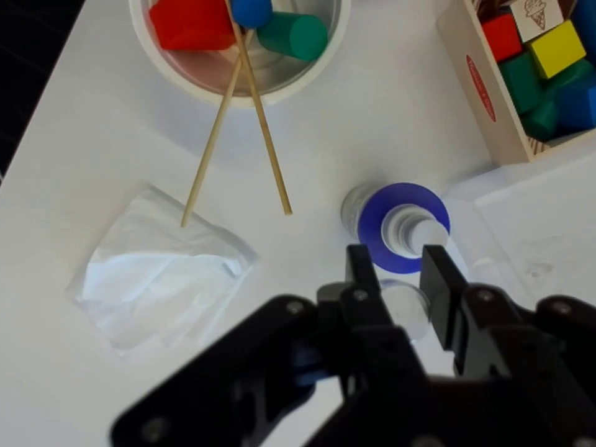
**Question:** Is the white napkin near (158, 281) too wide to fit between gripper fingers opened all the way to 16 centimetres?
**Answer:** No

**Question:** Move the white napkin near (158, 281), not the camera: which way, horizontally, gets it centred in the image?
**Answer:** Right

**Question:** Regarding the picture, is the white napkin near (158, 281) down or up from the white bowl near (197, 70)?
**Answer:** Down

